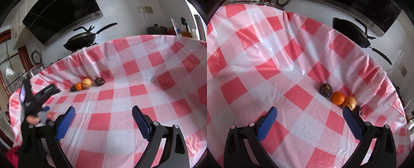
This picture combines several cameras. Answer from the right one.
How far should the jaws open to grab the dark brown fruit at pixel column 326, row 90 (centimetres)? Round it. 4 cm
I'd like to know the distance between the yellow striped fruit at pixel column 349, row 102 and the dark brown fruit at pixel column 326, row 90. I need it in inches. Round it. About 3 in, straight-line.
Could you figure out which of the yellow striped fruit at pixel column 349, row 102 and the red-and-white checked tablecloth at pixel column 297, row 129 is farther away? The more distant is the yellow striped fruit.
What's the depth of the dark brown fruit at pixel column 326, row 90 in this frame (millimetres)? It's roughly 220 mm from the lens.
